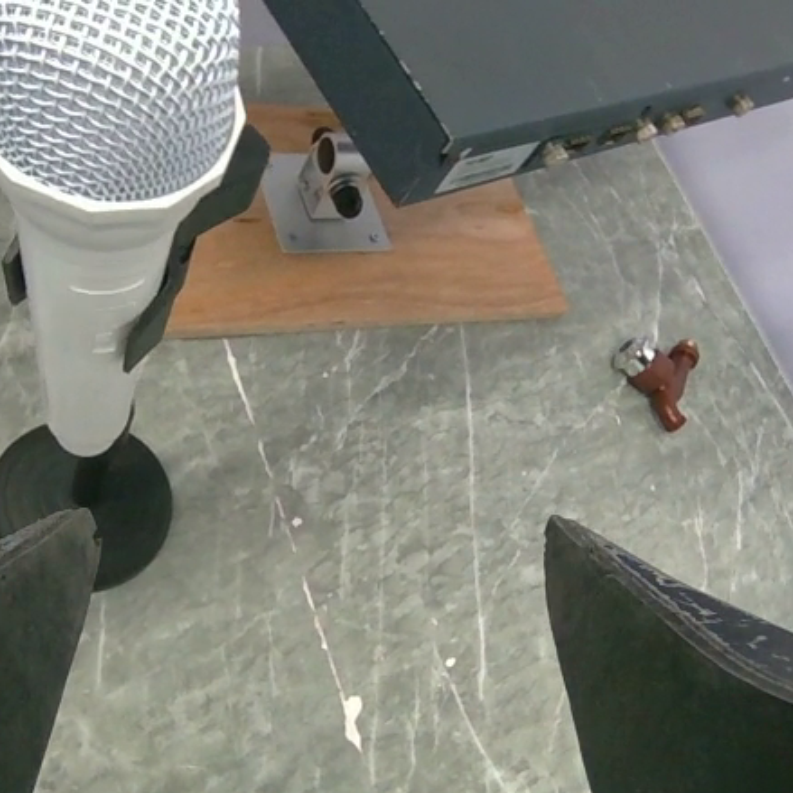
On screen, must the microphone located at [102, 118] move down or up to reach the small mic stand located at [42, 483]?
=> Down.
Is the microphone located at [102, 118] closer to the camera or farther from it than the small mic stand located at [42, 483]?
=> Closer.
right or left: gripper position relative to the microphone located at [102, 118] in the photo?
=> Right.
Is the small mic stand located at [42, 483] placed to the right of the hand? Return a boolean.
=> False
